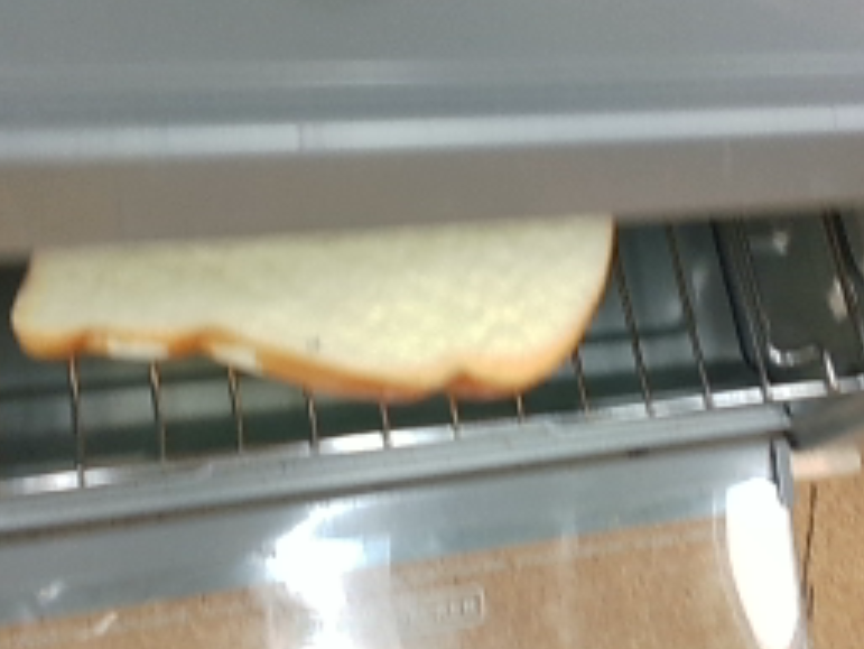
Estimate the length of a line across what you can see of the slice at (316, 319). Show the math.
Physical size ≈ 13.3 cm
Opposite edges: (18, 338), (596, 302)
Size in pixels = √((596 - 18)² + (338 - 302)²) = 579 px
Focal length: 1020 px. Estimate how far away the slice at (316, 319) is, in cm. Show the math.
Distance from the camera = focal length × physical size / size in pixels = 1020 × 13.3 / 579 = 23.4 cm
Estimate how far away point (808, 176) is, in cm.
18.6
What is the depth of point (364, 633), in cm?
32.5
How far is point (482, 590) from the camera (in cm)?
33.1
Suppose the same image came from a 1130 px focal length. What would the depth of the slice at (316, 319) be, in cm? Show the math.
Distance from the camera = focal length × physical size / size in pixels = 1130 × 13.3 / 579 = 26.0 cm
